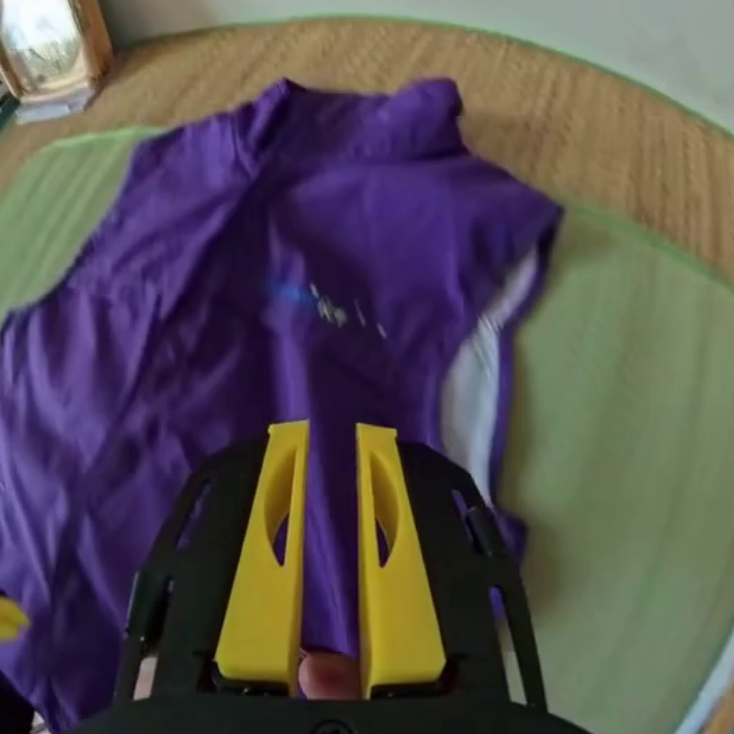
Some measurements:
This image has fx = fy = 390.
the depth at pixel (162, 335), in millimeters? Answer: Roughly 297 mm.
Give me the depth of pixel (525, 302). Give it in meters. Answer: It's 0.275 m away.
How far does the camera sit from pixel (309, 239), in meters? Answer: Close to 0.305 m.
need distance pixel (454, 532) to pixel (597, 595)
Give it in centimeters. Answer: I get 22.2 cm.
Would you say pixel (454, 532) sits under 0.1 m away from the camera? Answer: Yes.
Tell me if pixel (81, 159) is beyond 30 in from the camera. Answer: No.
